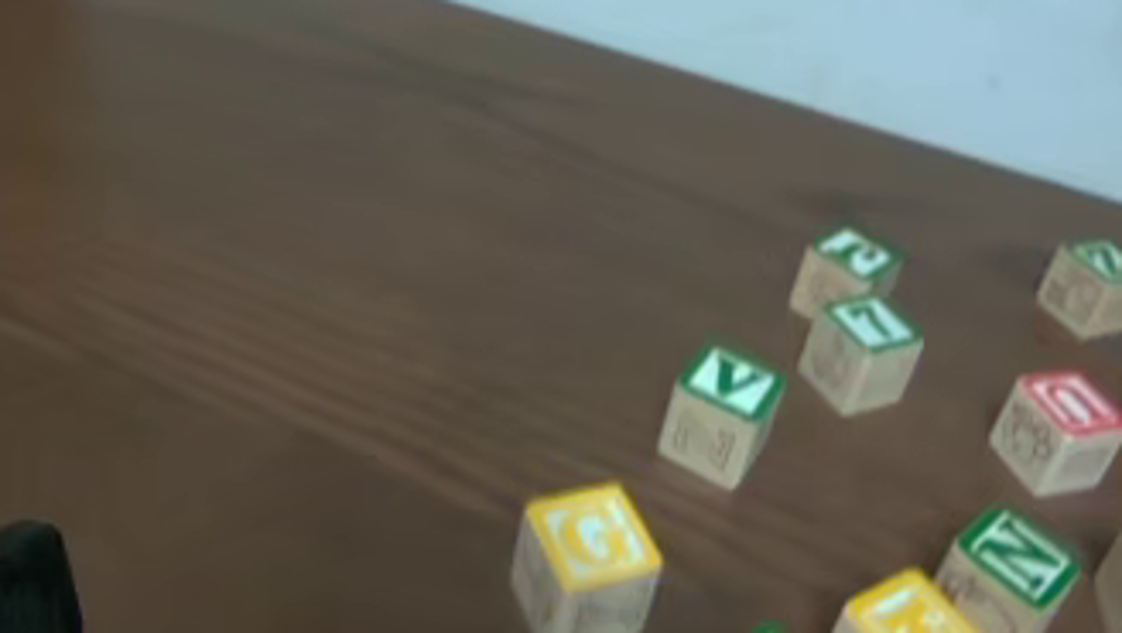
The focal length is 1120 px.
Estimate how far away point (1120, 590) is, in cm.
34.1
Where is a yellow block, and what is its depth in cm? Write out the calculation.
Location: (590, 532)
Endpoints: (571, 492), (614, 578)
Apparent size = sqrt((614 - 571)^2 + (578 - 492)^2) = 96 px
Actual size: about 2.7 cm
Distance = focal length * actual size / apparent size = 1120 * 2.7 / 96 = 31.5 cm
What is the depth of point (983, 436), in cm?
41.4
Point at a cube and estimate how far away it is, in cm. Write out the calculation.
Location: (1062, 429)
Endpoints: (1011, 393), (1100, 473)
Apparent size = sqrt((1100 - 1011)^2 + (473 - 393)^2) = 120 px
Actual size: about 4.1 cm
Distance = focal length * actual size / apparent size = 1120 * 4.1 / 120 = 38.3 cm
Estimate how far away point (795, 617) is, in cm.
32.9
